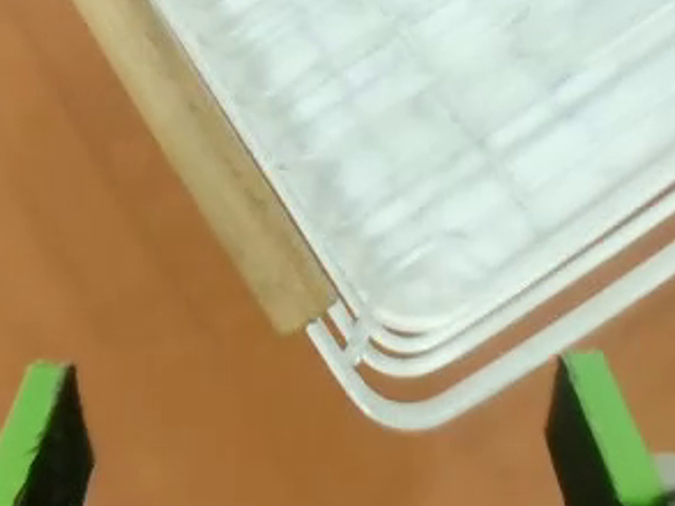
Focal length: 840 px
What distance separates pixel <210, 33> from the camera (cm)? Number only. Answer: 29.5
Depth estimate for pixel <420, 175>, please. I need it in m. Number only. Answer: 0.297
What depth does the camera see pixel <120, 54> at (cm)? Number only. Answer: 16.8
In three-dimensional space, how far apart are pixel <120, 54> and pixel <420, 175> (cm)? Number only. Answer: 15.0
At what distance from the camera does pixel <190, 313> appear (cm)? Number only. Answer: 30.6
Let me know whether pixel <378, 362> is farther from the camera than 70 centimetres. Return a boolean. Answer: False
